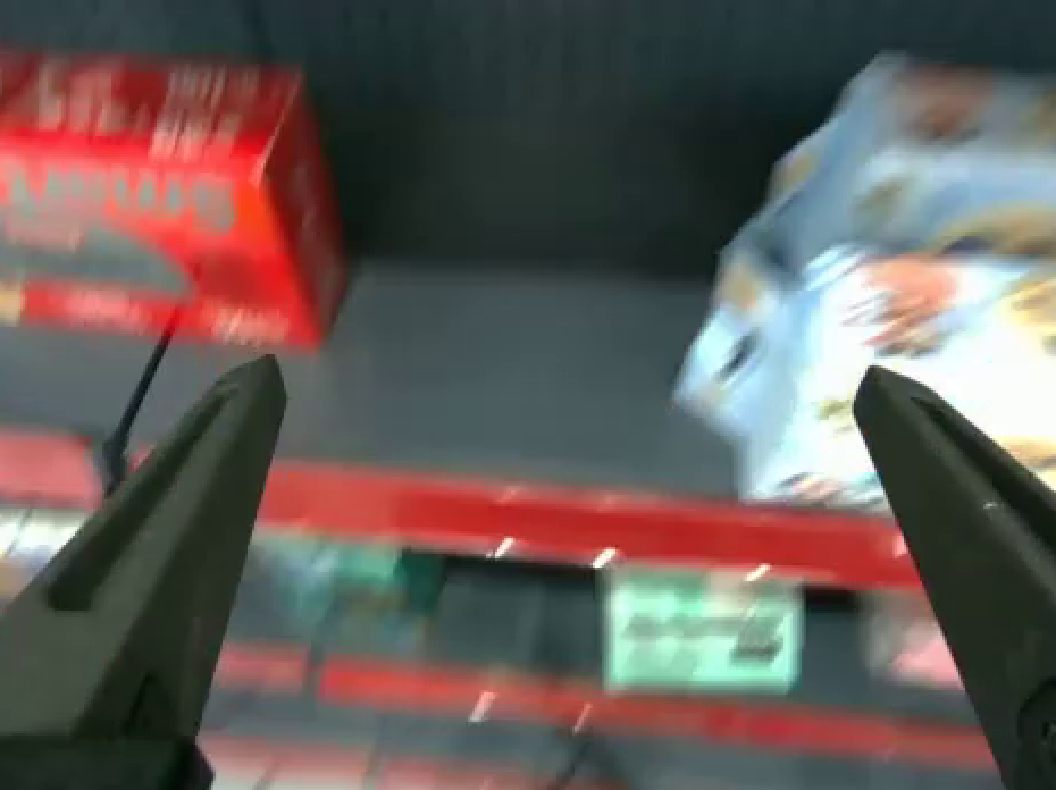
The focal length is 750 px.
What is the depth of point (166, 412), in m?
0.383
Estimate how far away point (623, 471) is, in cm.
36.1
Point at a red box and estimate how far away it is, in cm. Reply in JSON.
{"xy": [53, 191], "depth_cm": 32.7}
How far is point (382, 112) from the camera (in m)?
0.500
